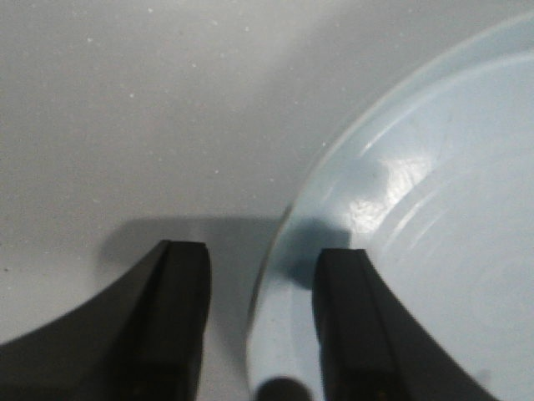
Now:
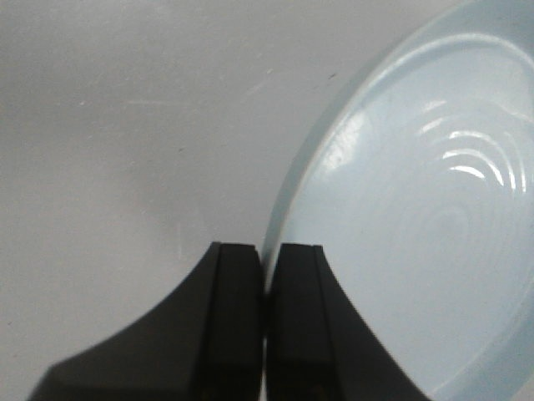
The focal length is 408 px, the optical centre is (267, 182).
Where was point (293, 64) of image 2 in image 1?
out of view
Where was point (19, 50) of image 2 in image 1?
out of view
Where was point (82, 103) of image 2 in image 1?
out of view
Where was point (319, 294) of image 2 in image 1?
on the gripper
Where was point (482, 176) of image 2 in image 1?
out of view
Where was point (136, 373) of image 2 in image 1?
on the gripper
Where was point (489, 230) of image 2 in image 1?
out of view
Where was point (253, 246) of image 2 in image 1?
on the gripper
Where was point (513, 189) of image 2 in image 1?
out of view
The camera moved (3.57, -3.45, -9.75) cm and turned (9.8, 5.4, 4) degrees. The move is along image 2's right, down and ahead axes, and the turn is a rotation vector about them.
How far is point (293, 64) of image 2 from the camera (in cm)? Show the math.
Same point in image 1: out of view, so can't triangulate
Depth by eye ~ 21.1 cm
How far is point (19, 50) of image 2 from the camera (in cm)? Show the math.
Same point in image 1: out of view, so can't triangulate
Depth by eye ~ 18.3 cm
